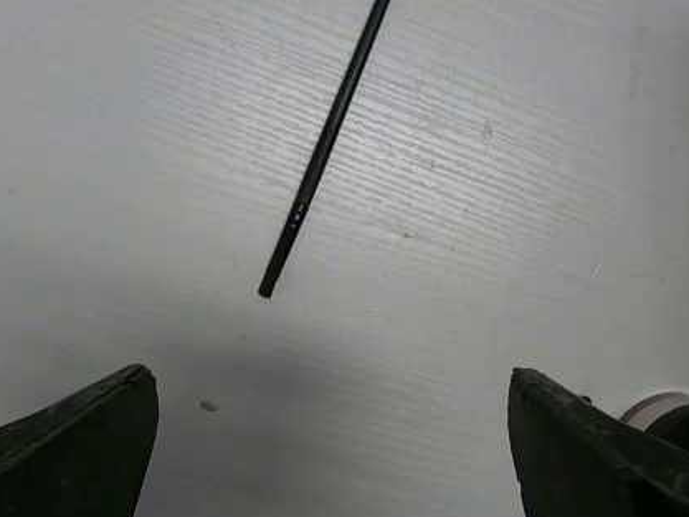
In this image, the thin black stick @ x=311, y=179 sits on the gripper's left.
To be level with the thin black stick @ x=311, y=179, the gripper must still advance 0.111 m.
